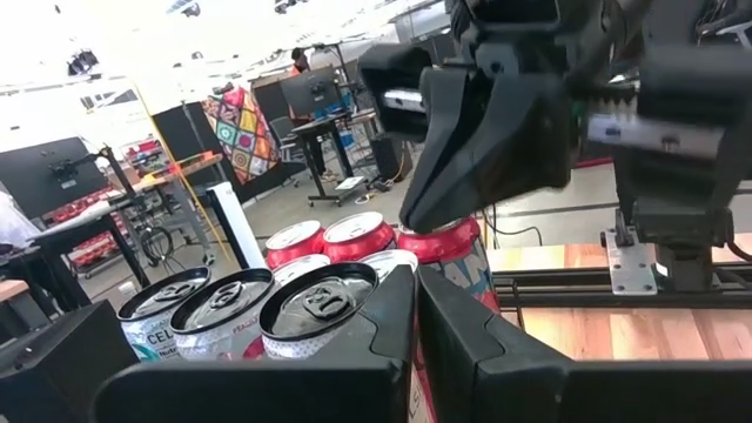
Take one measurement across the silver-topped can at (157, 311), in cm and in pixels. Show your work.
Physical size ~ 5.4 cm
Endpoints: (138, 357), (173, 275)
Size in the image = sqrt((173 - 138)**2 + (357 - 275)**2) = 89 px
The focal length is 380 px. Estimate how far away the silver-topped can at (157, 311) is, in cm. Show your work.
Distance from the camera = focal length * physical size / size in the image = 380 * 5.4 / 89 = 23.1 cm
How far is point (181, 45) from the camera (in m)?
4.92
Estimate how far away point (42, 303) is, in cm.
223.5
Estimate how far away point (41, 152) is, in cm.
241.0
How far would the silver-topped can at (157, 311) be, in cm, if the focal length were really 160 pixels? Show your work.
Distance from the camera = focal length * physical size / size in the image = 160 * 5.4 / 89 = 9.7 cm
